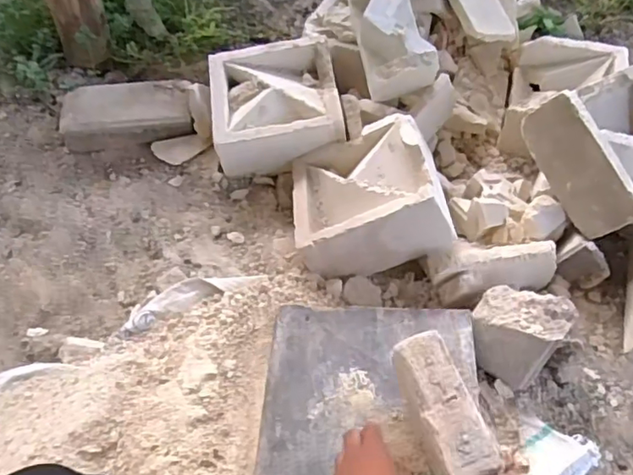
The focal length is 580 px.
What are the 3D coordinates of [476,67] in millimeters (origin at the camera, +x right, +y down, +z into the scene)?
(300, -318, 1078)

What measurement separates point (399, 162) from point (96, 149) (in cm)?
50.0

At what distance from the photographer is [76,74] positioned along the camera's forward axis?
1.083 metres

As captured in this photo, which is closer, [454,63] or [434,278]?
[434,278]

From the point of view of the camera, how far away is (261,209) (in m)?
0.910

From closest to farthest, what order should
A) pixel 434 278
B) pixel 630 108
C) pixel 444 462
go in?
pixel 444 462, pixel 434 278, pixel 630 108

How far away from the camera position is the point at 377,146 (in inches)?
33.42

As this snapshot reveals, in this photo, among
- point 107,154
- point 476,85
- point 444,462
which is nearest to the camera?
point 444,462

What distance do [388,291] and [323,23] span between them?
0.504 meters

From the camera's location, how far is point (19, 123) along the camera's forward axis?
1.034m

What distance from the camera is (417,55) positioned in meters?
0.870

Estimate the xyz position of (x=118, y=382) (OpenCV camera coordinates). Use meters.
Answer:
(-0.237, 0.173, 0.711)

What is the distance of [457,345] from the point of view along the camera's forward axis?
2.306 feet

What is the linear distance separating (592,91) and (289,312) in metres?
0.549

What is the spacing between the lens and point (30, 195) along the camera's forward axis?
0.933 meters

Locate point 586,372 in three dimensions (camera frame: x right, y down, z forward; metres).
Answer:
(0.357, 0.178, 0.769)

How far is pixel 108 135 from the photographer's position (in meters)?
0.963

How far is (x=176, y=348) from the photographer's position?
0.734 metres

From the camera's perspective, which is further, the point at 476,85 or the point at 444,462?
the point at 476,85

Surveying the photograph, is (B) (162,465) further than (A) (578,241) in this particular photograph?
No

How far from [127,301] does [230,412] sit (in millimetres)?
254

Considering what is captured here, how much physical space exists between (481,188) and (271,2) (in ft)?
2.212

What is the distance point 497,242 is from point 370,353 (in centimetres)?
26.8
